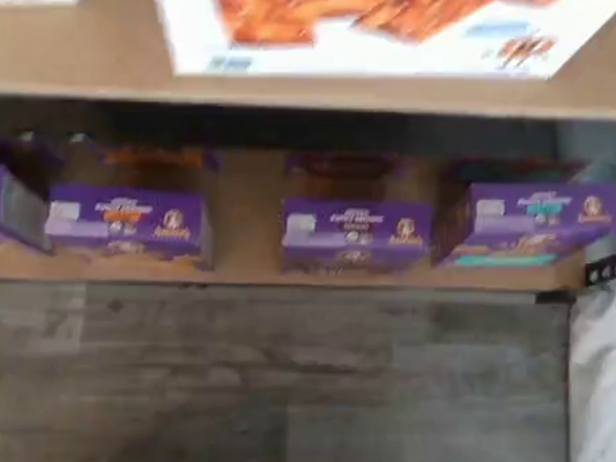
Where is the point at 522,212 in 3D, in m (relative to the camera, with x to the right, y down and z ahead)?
(0.201, -0.017, 0.761)

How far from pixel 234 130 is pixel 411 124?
0.242 feet

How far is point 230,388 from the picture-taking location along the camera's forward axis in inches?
39.03

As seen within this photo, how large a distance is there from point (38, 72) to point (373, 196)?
0.688m

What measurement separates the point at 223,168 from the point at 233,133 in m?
0.619

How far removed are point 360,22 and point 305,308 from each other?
2.548 feet

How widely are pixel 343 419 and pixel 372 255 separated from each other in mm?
283

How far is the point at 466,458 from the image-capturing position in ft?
3.236

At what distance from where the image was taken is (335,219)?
0.751 meters

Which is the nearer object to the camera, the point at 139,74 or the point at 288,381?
the point at 139,74

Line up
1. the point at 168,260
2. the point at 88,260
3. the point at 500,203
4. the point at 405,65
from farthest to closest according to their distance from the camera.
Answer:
the point at 88,260, the point at 168,260, the point at 500,203, the point at 405,65

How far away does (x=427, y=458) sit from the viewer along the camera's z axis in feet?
3.232

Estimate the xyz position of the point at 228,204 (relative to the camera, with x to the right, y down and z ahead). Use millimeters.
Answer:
(-92, -31, 951)

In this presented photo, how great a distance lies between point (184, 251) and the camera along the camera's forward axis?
2.650 ft

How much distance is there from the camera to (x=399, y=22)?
0.252 m

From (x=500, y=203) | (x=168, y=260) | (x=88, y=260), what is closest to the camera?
(x=500, y=203)

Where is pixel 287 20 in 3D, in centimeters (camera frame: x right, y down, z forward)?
(-0.7, -6.5, 25.2)

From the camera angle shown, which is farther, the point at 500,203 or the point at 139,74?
the point at 500,203

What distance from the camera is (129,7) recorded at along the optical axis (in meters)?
0.303

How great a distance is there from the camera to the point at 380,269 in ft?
2.916

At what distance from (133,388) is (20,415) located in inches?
5.18

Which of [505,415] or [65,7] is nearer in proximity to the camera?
[65,7]

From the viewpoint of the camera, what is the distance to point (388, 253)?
0.780 meters
